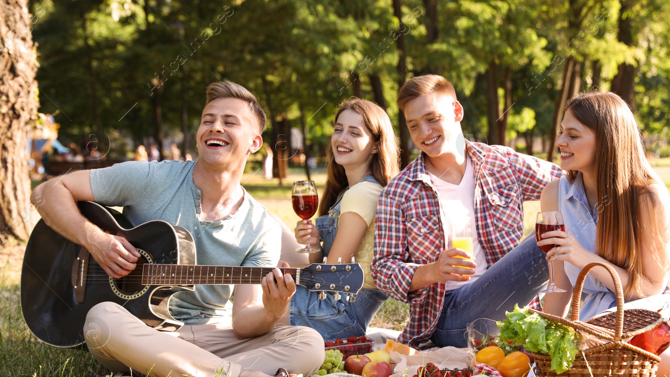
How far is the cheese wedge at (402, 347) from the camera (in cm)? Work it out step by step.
Edges: (386, 342), (417, 353)
True size ≈ 21.2 cm
Size in the image = √((417 − 386)² + (353 − 342)²) = 33 px
Focal length ≈ 650 px
Depth = focal length × true size / size in the image = 650 × 21.2 / 33 = 417.6 cm
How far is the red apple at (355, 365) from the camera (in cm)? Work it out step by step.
Edges: (344, 361), (370, 361)
True size ≈ 15.4 cm
Size in the image = 370 − 344 = 26 px
Depth = focal length × true size / size in the image = 650 × 15.4 / 26 = 385.0 cm
